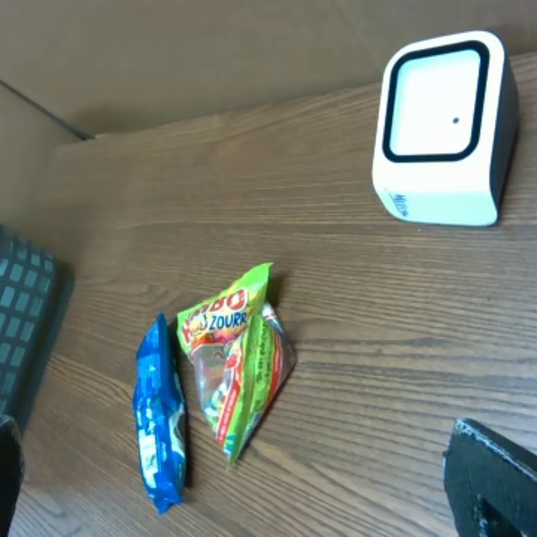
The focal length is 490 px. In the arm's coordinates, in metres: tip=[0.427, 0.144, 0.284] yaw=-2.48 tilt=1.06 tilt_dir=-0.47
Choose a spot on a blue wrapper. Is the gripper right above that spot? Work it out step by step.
Blue wrapper: at (157, 394)
Where the gripper would land: (515, 495)
Gap right in the picture ~ -0.295 m
Gap up in the picture ~ 0.098 m
Picture right, in the arm's axes = (cos(yaw), sin(yaw)) = (cos(-2.48), sin(-2.48)) = (-0.789, -0.614)
Picture up, in the arm's axes = (-sin(yaw), cos(yaw)) = (0.614, -0.789)
Move = gap right * picture right + gap up * picture up = -0.295 * (-0.789, -0.614) + 0.098 * (0.614, -0.789) = (0.293, 0.104) m
New position = tip + move = (0.427, 0.144) + (0.293, 0.104) = (0.720, 0.248) m
Distance to move = sqrt(0.293**2 + 0.104**2) = 0.311 m
Lined up (within 0.02 m)? 0.311 >= 0.02, so no
